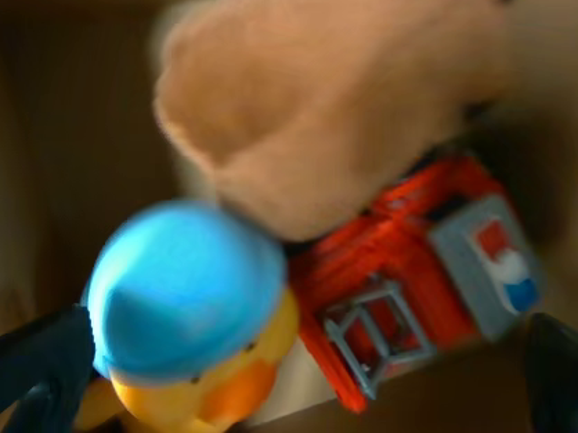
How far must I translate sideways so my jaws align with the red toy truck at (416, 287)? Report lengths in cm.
Roughly 3.4 cm right for the red toy truck at (416, 287).
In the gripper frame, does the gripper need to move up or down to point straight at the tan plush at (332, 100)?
To aim directly at the tan plush at (332, 100), the end effector must shift, in its own frame, up.
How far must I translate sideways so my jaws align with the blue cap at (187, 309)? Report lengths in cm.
Roughly 2.9 cm left for the blue cap at (187, 309).
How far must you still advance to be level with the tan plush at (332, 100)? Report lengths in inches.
Roughly 1.5 in.
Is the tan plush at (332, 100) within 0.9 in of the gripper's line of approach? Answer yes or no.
No
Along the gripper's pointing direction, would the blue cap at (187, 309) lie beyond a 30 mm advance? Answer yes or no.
No
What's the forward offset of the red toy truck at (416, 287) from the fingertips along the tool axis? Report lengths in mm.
I'd say 34 mm.
